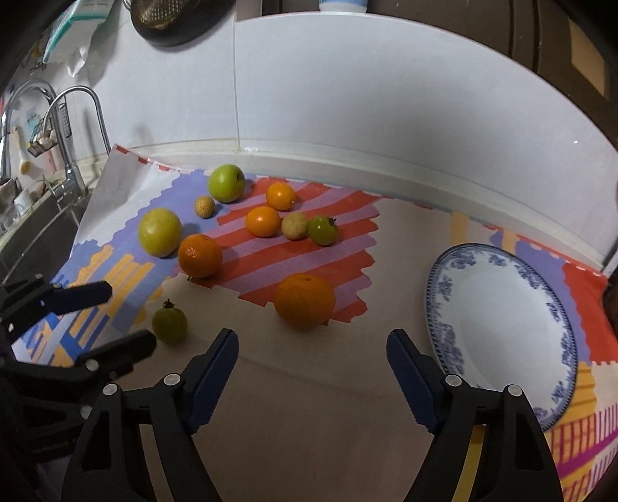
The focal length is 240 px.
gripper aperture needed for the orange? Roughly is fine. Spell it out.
Four centimetres
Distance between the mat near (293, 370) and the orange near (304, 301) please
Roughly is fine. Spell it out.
Five centimetres
